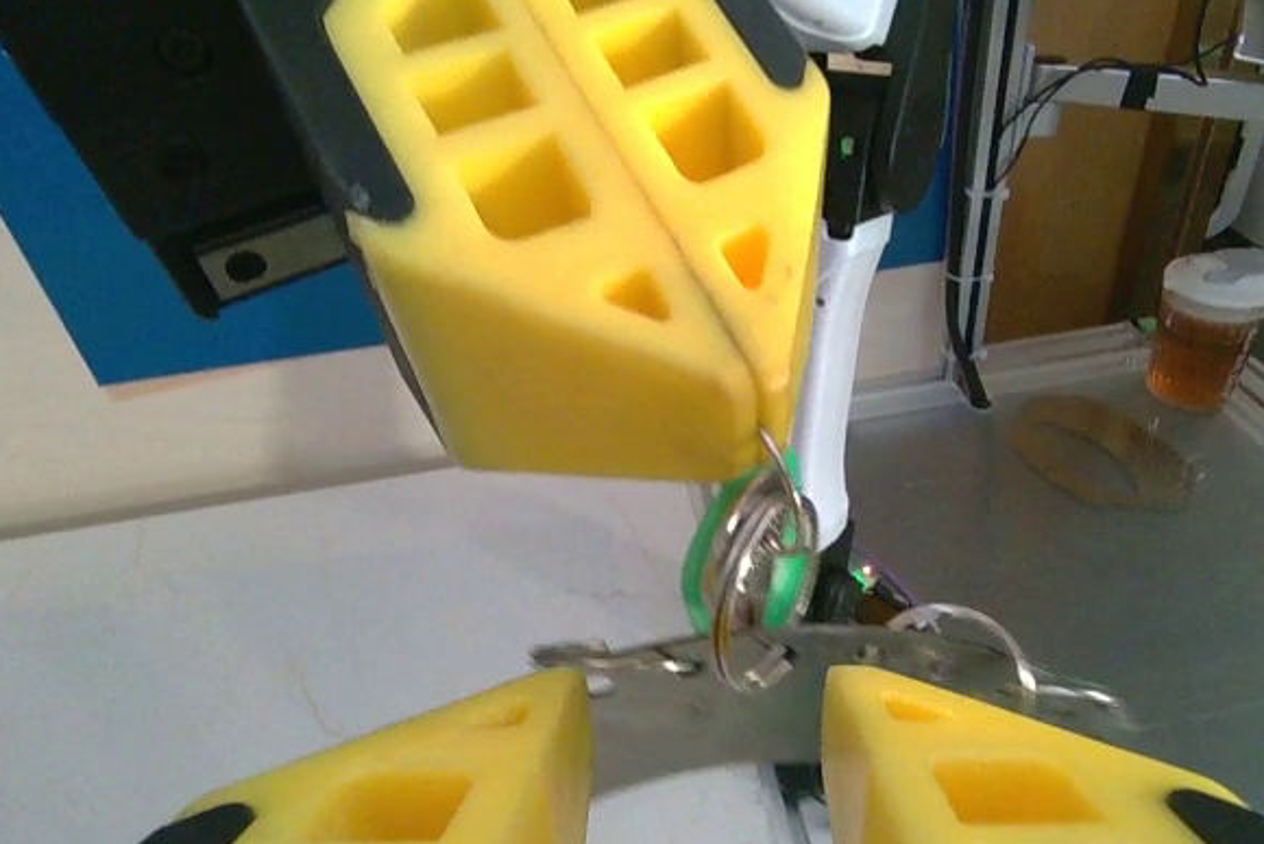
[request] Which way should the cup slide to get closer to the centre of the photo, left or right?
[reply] left
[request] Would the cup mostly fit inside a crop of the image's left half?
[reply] no
